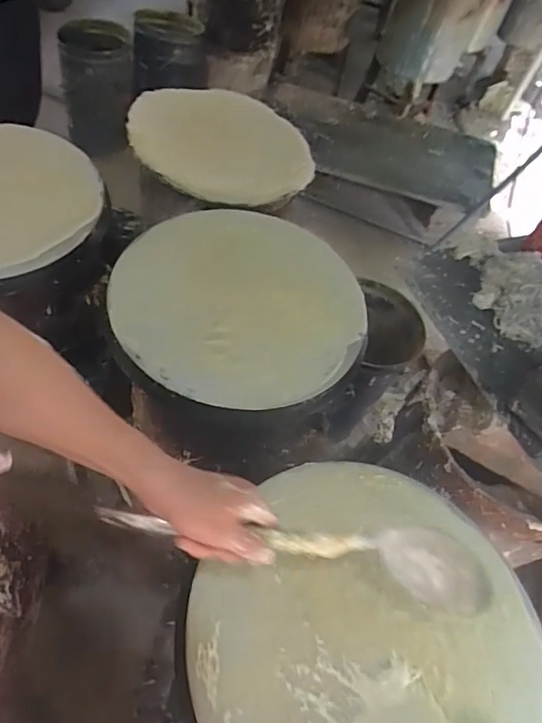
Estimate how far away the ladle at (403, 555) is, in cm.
44.1
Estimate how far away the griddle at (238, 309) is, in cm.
76.1
